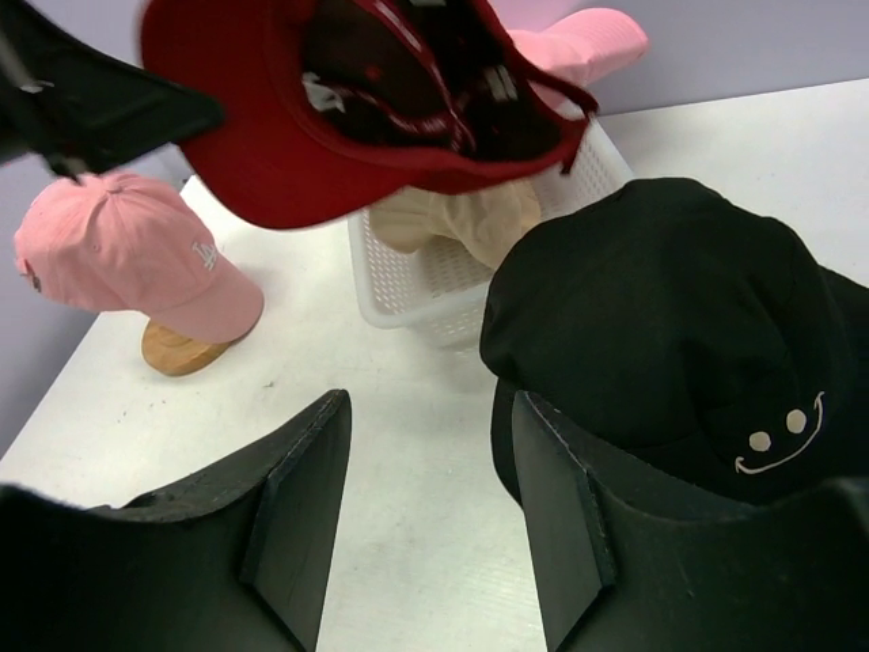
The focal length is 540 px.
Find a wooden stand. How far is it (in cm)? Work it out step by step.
Location: (178, 349)
Edge pixels: (176, 377), (187, 339)
Apparent size = √((187 - 176)² + (377 - 339)²) = 40 px
Physical size ≈ 5.0 cm
Distance = focal length · physical size / apparent size = 540 · 5.0 / 40 = 67.5 cm
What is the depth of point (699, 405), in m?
0.217
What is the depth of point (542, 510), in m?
0.107
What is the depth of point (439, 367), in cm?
54.4
